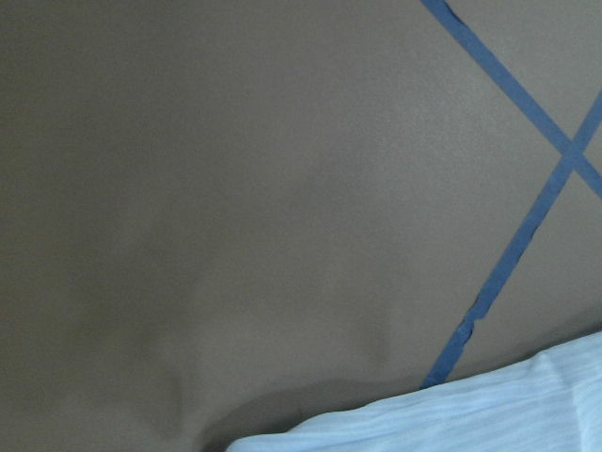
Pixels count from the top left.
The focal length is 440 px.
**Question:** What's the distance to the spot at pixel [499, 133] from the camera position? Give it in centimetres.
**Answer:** 21.2

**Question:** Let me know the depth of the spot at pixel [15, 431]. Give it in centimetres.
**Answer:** 14.8

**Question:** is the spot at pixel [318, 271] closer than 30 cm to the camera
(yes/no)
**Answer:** yes

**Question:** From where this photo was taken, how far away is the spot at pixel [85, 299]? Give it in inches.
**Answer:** 6.1

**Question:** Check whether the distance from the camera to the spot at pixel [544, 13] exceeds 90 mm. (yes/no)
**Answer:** yes

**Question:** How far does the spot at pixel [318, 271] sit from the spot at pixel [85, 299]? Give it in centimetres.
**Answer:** 8.9

